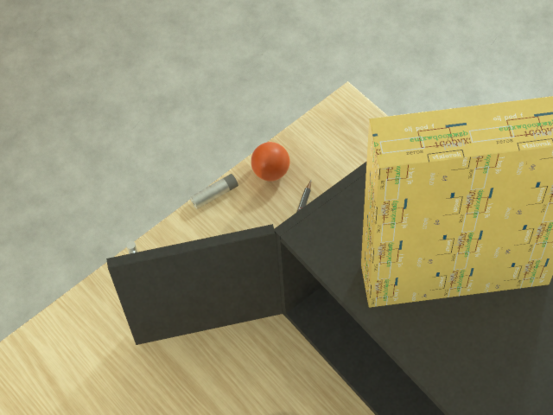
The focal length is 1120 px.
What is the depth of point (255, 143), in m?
2.439
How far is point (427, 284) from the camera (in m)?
1.243
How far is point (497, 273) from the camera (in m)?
1.240
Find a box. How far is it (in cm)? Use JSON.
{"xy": [459, 201], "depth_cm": 109.2}
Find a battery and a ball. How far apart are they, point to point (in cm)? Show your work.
Battery: pixel (213, 191), depth ≈ 160.9 cm
Ball: pixel (270, 161), depth ≈ 159.2 cm
Difference in the image plane ≈ 9.2 cm
Depth difference = 160.9 − 159.2 = 1.7 cm
Distance = √(difference in the image plane² + depth difference²) = √(9.2² + 1.7²) = 9.4 cm
